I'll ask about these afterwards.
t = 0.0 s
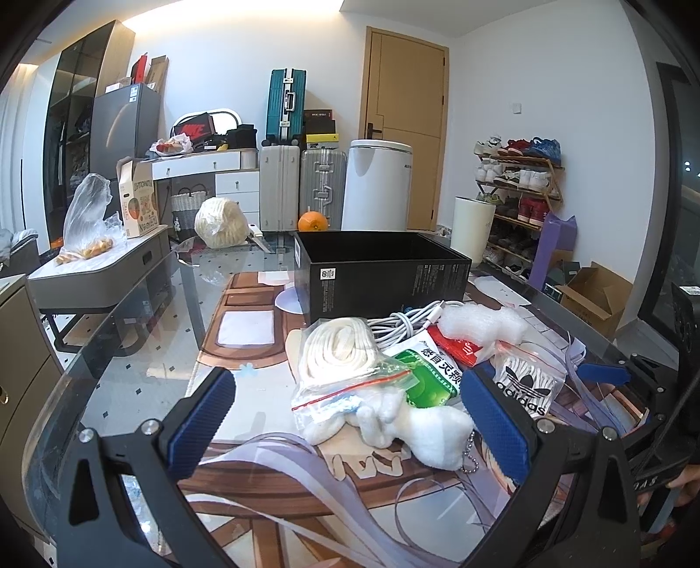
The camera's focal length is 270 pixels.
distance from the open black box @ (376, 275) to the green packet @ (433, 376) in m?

0.10 meters

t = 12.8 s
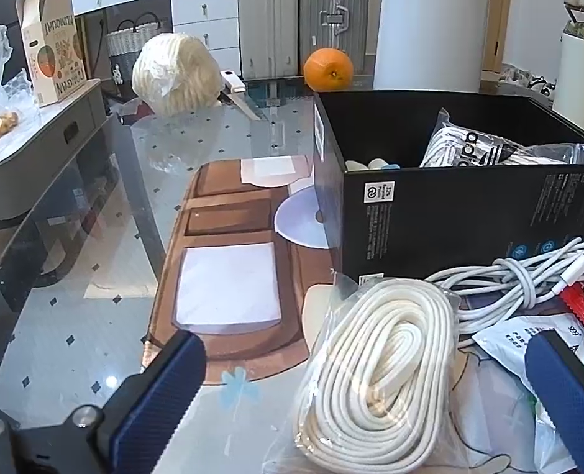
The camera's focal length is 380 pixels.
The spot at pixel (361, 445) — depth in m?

0.13 meters

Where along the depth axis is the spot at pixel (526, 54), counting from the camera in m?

1.97 meters

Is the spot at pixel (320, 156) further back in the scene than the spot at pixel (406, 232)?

yes

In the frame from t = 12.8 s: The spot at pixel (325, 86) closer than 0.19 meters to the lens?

no

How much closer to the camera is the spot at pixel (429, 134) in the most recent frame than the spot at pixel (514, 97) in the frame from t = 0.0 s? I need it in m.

1.14 meters

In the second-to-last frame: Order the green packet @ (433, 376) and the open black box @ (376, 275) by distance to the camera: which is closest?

the green packet

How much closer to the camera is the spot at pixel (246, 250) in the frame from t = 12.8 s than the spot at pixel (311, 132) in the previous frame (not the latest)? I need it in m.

1.59 meters

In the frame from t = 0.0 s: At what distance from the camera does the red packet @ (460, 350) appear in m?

0.21 meters

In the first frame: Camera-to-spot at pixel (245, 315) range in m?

0.28 meters

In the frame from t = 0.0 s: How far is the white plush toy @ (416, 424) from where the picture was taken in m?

0.13 meters

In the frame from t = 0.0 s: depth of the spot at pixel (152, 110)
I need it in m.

1.44 meters

